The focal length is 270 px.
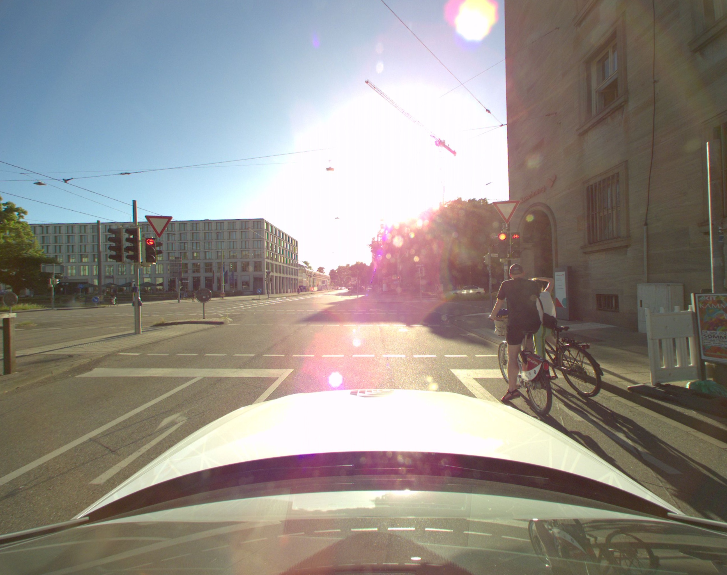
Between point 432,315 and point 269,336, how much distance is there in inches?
357

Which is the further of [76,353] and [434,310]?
[434,310]

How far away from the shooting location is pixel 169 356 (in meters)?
6.33

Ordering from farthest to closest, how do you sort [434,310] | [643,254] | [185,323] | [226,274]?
[226,274] → [434,310] → [185,323] → [643,254]

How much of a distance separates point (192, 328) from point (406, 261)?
1461 inches

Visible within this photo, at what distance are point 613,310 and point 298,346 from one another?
31.9ft

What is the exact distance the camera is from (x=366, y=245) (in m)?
52.4

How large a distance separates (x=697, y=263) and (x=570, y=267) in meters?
3.56

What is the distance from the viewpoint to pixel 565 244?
10.4 metres

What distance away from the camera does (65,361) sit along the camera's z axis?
5672mm

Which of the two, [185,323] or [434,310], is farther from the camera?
[434,310]

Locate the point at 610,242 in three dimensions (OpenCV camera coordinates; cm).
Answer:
(738, -129, 829)

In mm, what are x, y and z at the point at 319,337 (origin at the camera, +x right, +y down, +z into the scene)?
(-1551, 1593, 8507)

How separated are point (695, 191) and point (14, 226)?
67587mm

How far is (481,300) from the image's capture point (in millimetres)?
23712

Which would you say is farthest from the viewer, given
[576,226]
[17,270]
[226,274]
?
[226,274]

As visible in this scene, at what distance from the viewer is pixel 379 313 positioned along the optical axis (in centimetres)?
1631

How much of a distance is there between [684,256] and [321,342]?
9221 mm

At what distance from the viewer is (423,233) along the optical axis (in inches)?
1730

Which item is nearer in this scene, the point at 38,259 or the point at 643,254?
the point at 643,254

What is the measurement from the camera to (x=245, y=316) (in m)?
14.9

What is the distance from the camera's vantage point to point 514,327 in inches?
142

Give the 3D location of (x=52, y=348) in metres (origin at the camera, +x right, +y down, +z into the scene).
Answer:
(-8.22, 1.61, 7.07)
